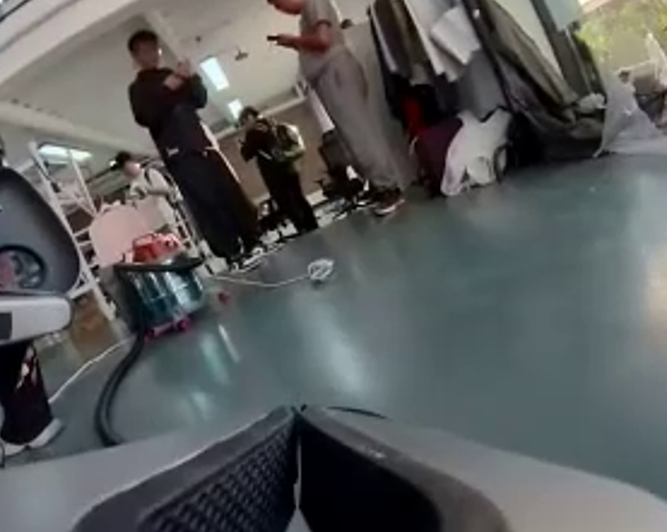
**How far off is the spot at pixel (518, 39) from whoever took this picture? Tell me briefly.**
1.41 metres.

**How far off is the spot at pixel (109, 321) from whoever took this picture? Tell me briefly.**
2.46 metres.

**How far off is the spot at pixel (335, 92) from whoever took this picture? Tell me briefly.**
2.00 metres.

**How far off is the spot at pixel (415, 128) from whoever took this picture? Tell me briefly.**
2.42 metres.

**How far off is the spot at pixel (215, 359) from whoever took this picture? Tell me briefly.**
1.06 metres.

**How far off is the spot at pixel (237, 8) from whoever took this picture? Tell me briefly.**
3.27 metres.

